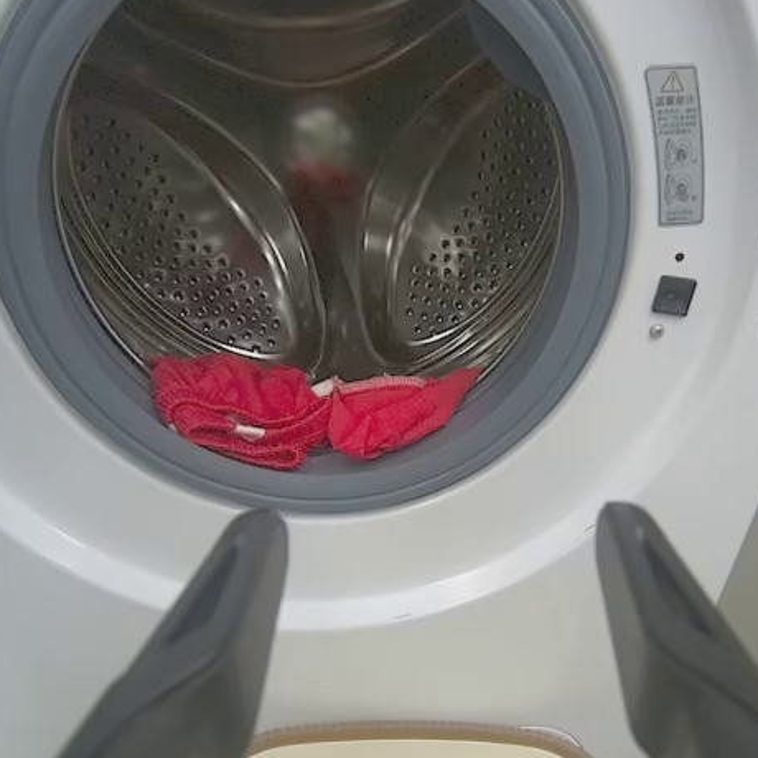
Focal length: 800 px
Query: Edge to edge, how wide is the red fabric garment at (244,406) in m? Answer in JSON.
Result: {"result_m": 0.11}
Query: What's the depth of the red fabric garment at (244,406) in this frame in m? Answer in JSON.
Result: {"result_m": 0.52}
